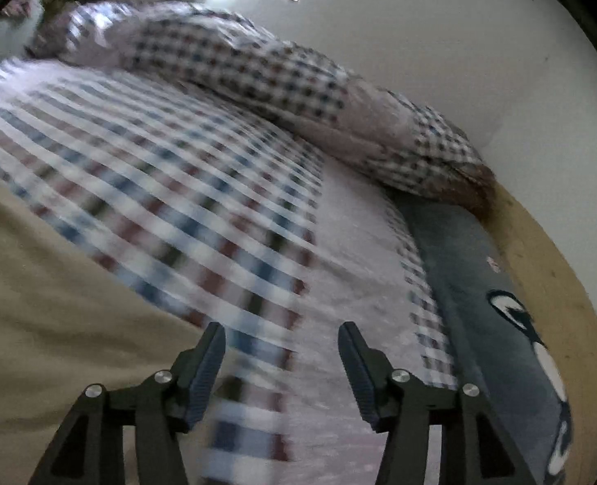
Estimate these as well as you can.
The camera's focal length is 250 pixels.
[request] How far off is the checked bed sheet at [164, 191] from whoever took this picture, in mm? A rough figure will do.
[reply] About 272 millimetres from the camera.
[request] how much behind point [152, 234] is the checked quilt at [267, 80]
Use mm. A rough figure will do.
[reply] 331 millimetres farther.
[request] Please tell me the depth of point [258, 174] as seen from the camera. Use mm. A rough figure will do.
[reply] Its depth is about 417 millimetres.
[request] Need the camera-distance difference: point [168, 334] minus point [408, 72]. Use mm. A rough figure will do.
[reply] Roughly -694 millimetres.
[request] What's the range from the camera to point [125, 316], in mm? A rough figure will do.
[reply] It's about 157 millimetres away.
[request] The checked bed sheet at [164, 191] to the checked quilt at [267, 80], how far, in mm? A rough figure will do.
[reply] ~468 millimetres
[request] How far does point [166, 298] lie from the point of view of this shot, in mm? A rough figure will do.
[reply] Around 199 millimetres.
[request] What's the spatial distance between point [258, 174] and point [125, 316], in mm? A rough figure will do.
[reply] It comes to 320 millimetres.
